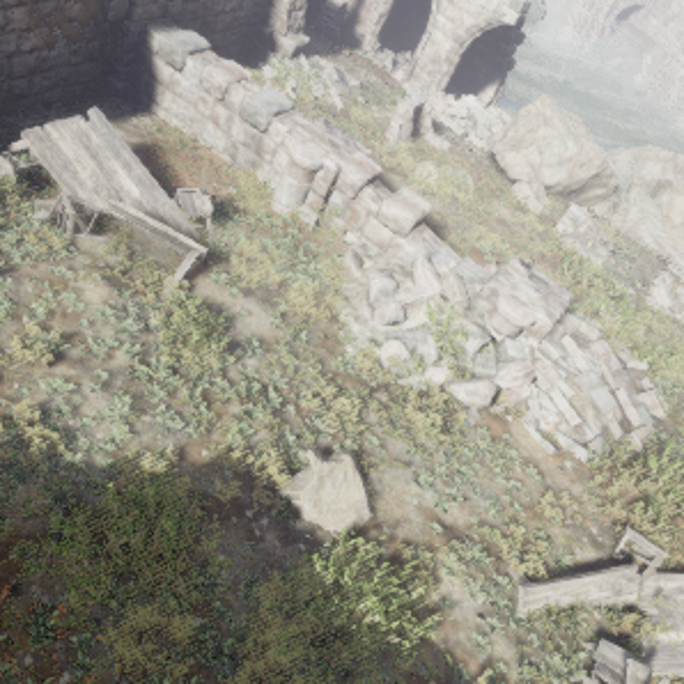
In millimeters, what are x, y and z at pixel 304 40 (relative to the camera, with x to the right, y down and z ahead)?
(-1034, -7910, 18825)

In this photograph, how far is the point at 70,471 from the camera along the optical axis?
8482mm

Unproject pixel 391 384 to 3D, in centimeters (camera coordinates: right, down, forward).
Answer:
(74, 64, 1162)

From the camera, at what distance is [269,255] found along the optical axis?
12826mm

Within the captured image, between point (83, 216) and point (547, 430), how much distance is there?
8359 mm

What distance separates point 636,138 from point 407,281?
25908 millimetres

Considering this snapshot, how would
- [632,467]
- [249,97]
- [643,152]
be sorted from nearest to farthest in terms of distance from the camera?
[632,467] → [249,97] → [643,152]

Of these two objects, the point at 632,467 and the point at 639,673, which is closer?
the point at 639,673

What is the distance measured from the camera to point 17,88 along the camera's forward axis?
43.6ft

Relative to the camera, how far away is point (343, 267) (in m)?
13.3

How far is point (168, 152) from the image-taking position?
47.1ft

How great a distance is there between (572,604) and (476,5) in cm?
1672

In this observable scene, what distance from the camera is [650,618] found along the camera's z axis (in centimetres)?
985

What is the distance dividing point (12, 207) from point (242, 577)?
723 cm

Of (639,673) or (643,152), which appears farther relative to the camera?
(643,152)

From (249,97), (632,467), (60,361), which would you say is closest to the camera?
(60,361)

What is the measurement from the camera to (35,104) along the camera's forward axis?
14.0 m

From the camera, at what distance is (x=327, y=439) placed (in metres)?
10.4

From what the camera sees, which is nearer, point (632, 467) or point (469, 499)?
point (469, 499)

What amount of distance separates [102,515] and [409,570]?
142 inches

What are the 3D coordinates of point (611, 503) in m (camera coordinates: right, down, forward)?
(3.97, 2.38, 11.34)

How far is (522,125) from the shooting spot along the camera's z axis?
59.1 feet

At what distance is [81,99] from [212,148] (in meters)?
2.92
